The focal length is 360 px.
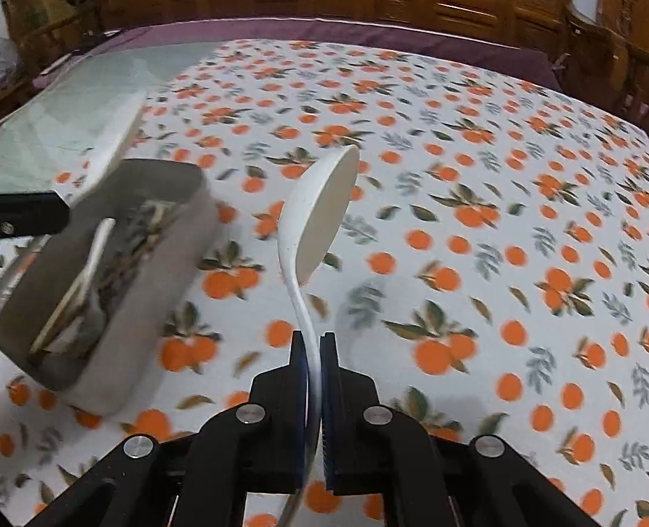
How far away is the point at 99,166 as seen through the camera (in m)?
0.159

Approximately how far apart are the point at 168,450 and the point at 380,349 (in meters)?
0.180

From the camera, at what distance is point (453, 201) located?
31.3 cm

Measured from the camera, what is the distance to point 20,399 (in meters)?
0.201

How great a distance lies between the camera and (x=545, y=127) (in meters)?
0.400

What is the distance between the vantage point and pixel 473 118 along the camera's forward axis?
0.404 metres

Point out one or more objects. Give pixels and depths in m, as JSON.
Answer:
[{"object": "tray", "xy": [158, 294], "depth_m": 0.231}]

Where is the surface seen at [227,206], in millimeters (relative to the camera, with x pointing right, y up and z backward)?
(-89, 52, -320)

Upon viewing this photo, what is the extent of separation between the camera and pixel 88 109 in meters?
0.510

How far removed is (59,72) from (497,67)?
5.272ft

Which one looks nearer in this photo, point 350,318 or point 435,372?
point 435,372

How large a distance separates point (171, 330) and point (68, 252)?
0.129 meters

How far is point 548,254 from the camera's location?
0.274 m

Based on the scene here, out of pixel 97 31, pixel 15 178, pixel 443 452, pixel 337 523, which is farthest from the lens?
pixel 97 31

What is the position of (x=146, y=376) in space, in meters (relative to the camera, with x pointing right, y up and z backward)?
(-0.125, -0.081, -0.222)

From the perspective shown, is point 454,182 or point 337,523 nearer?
point 337,523

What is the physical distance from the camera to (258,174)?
342mm

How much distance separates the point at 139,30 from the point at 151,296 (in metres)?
1.680
